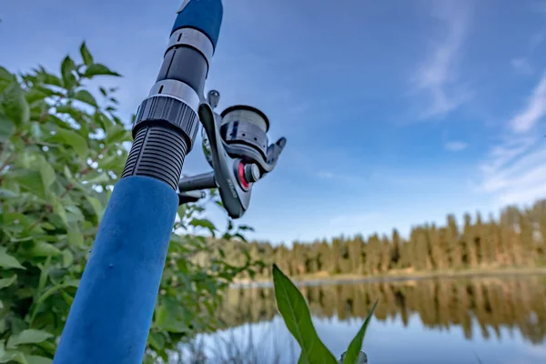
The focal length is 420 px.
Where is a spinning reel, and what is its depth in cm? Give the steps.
Location: (232, 155)
Edges: (227, 213), (244, 106)
Size in the image = sqrt((244 - 227)^2 + (213 - 106)^2) = 108 px
Real size: about 10.5 cm
Distance from the camera = focal length * real size / size in the image = 420 * 10.5 / 108 = 40.8 cm
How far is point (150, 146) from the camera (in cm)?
23.1
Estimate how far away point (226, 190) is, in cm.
37.1
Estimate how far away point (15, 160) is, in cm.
36.2
